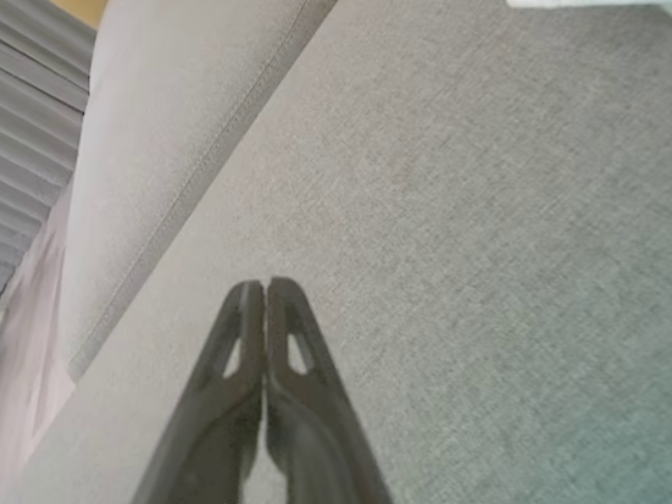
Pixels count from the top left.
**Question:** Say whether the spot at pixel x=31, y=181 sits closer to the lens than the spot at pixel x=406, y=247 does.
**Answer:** No

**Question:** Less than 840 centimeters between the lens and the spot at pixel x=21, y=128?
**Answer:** Yes

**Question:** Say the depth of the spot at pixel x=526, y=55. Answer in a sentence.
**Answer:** Relative to the camera, the spot at pixel x=526, y=55 sits at a depth of 20.1 centimeters.

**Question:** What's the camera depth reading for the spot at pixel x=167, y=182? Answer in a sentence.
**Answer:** The camera is separated from the spot at pixel x=167, y=182 by 60.7 centimeters.

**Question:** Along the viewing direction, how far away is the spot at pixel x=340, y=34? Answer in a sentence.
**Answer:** The depth of the spot at pixel x=340, y=34 is 33.3 centimeters.

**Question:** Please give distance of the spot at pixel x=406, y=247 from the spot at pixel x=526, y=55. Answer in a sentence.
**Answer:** The actual distance between the spot at pixel x=406, y=247 and the spot at pixel x=526, y=55 is close to 7.2 centimeters.

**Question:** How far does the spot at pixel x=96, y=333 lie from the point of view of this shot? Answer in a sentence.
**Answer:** Looking through the camera, the spot at pixel x=96, y=333 is about 64.3 centimeters away.

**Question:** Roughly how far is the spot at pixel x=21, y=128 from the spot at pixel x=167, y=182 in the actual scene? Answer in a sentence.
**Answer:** The segment joining the spot at pixel x=21, y=128 and the spot at pixel x=167, y=182 has a length of 343.8 centimeters.

